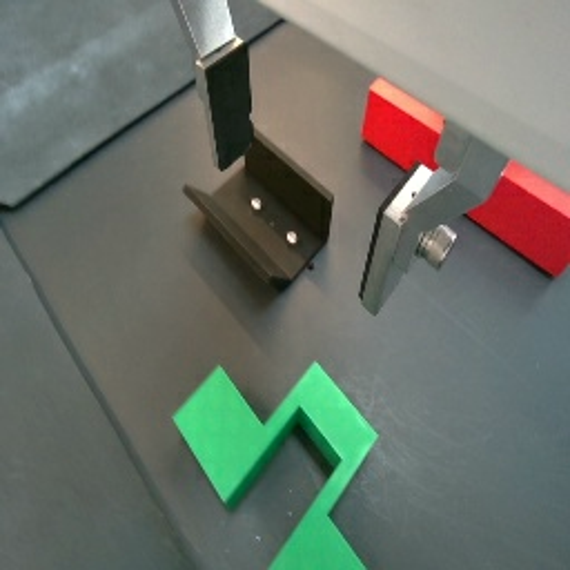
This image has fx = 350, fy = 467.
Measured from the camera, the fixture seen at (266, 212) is 14.4 inches away.
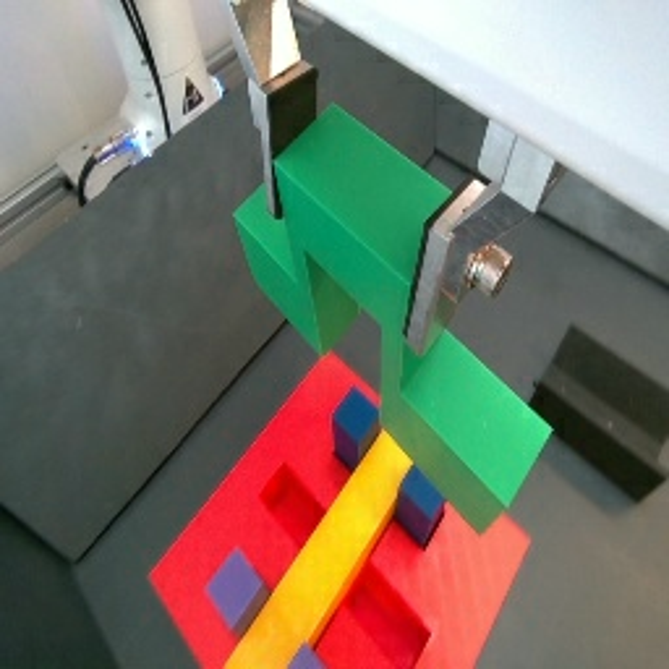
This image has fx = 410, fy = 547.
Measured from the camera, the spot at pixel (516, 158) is 3.6 inches away.
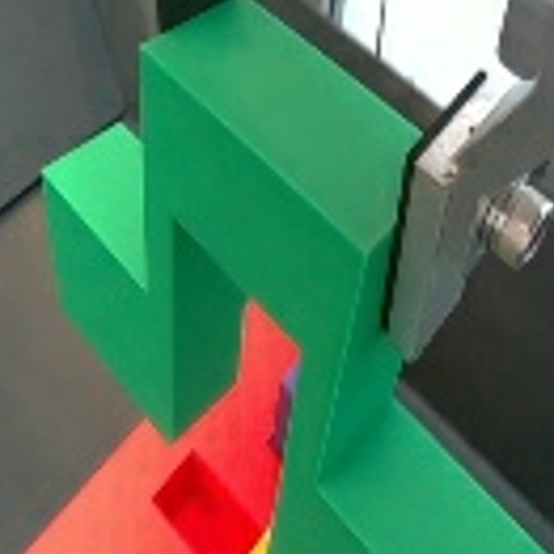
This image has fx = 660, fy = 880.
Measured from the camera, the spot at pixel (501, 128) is 4.0 inches away.
